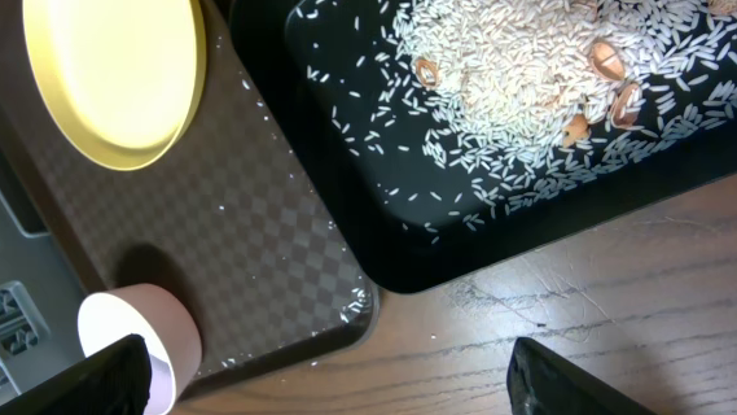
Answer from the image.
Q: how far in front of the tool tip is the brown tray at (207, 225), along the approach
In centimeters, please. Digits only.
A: 22.5
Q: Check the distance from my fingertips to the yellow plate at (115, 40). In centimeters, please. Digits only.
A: 32.2
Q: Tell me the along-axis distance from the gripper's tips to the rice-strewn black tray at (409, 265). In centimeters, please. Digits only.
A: 14.3
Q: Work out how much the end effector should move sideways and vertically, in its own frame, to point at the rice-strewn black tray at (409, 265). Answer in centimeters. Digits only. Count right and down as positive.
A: [5.0, 5.7]
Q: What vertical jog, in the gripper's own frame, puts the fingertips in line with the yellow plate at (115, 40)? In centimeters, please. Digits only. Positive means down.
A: -6.2
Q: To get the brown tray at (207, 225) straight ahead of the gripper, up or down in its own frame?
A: down
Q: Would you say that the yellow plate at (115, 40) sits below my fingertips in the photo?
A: no
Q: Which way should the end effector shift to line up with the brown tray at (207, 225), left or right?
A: left
